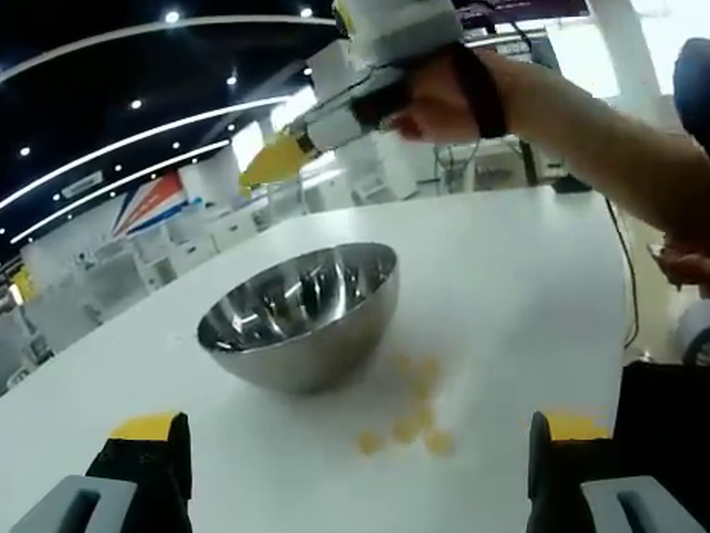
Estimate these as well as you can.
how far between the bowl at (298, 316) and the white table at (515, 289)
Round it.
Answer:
~24cm.
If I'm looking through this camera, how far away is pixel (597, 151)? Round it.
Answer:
~18cm.
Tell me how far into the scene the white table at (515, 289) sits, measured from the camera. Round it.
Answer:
~33cm.
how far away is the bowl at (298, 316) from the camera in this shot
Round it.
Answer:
~34cm.
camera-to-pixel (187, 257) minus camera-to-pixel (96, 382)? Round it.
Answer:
~182cm.
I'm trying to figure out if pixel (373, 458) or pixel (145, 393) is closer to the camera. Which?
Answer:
Pixel (373, 458).
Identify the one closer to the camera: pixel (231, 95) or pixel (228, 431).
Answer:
Pixel (228, 431).
